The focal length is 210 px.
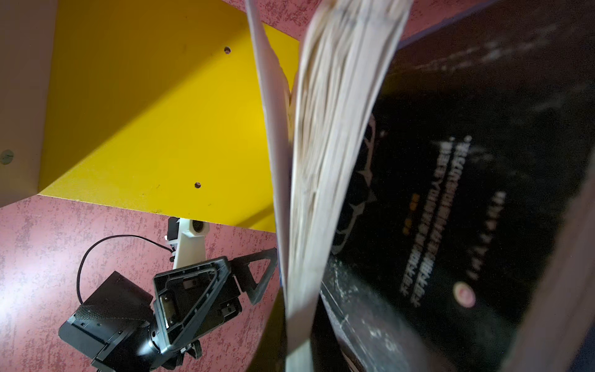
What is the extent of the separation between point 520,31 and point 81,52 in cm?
26.8

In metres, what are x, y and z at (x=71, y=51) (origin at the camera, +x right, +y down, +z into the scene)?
(-0.178, -0.097, 0.166)

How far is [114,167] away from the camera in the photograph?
0.189m

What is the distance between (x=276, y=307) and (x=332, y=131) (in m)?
0.063

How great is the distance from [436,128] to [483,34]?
0.030 meters

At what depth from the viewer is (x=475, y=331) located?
0.060 metres

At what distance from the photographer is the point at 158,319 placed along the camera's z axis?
19.0 centimetres

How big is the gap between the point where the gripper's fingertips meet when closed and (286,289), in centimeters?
3.2

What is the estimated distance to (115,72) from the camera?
0.581 feet

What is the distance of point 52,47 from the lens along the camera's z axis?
6.38 inches

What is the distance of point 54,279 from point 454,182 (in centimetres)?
72.7

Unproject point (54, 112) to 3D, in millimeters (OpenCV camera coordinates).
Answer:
(-195, -53, 169)

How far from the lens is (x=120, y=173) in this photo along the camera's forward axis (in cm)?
19.1

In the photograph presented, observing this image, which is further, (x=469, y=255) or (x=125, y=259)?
(x=125, y=259)

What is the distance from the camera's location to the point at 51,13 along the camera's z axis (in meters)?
0.158

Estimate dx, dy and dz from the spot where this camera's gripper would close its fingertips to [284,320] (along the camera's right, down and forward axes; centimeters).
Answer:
(-0.2, -0.5, -2.1)

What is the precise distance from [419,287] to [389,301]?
0.055 ft

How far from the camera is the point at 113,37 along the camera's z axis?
0.567 feet

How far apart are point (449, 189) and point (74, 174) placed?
267mm

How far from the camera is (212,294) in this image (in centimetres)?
18.9

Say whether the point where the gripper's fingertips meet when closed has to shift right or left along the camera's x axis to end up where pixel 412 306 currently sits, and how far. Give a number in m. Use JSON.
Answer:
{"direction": "right", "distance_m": 0.046}

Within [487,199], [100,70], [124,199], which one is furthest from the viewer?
[124,199]

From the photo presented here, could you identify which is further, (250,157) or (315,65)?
(250,157)

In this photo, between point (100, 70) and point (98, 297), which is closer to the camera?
point (100, 70)

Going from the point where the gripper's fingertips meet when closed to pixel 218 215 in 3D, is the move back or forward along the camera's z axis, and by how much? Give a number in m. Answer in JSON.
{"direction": "forward", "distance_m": 0.132}

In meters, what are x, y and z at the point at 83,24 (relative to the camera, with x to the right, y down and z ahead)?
(-0.168, -0.117, 0.166)

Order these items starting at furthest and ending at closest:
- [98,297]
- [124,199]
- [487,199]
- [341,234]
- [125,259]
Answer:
[125,259]
[98,297]
[124,199]
[341,234]
[487,199]
